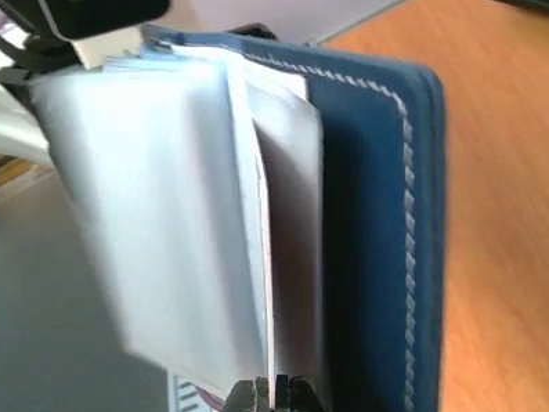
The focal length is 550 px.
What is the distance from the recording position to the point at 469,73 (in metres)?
0.519

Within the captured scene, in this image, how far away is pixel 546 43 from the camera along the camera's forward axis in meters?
0.495

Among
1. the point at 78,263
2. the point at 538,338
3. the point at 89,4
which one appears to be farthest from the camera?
the point at 78,263

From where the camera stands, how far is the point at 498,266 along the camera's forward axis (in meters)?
0.405

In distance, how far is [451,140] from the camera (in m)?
0.487

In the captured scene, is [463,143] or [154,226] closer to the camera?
[154,226]

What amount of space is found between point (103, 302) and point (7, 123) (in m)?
0.219

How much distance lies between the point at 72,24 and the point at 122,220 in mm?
72

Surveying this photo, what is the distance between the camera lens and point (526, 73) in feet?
1.600

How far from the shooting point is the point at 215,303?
13.7 cm

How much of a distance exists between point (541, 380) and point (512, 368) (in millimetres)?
19

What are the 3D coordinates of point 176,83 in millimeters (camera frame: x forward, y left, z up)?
(122, 22, 27)

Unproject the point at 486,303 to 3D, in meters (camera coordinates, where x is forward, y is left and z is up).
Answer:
(0.394, -0.154, -0.071)

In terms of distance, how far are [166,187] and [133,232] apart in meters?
0.028

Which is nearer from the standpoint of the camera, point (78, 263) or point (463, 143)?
point (463, 143)

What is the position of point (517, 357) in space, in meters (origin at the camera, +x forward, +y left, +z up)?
(0.365, -0.164, -0.102)

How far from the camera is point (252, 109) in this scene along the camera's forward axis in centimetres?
10.8

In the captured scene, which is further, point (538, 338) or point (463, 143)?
point (463, 143)

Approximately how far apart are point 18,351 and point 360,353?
23.59 inches

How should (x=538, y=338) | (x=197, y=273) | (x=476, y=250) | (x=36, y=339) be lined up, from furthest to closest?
(x=36, y=339) > (x=476, y=250) > (x=538, y=338) > (x=197, y=273)

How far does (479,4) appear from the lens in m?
0.563

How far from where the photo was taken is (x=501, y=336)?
377 mm

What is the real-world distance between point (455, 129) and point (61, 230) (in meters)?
0.489
